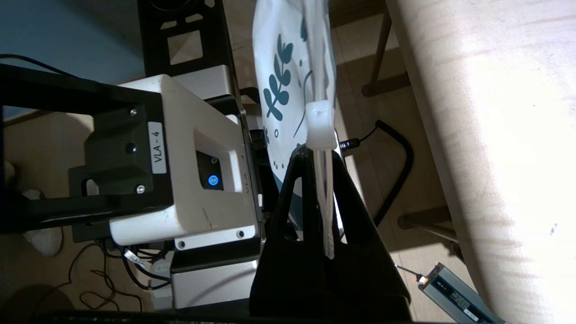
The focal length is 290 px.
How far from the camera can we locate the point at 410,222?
82.3 cm

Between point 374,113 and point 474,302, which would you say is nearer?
point 474,302

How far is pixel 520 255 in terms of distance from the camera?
218 mm

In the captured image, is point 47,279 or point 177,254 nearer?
point 177,254

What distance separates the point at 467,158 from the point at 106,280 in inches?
48.97

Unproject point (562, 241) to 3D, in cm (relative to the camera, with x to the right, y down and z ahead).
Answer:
(20.2, 6.0, 21.0)

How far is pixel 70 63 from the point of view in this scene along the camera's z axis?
3.291 ft

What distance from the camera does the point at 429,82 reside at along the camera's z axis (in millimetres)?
262

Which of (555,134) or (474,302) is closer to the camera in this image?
(555,134)

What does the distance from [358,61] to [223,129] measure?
2.482ft

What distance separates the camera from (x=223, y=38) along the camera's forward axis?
496 mm

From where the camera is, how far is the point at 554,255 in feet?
0.69

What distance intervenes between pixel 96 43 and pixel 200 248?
85.4 centimetres

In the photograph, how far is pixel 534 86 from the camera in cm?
23.0

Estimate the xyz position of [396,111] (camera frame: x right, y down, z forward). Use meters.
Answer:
(0.350, -0.159, 0.937)

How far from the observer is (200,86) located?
0.48 metres

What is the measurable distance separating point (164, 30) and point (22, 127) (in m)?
1.27
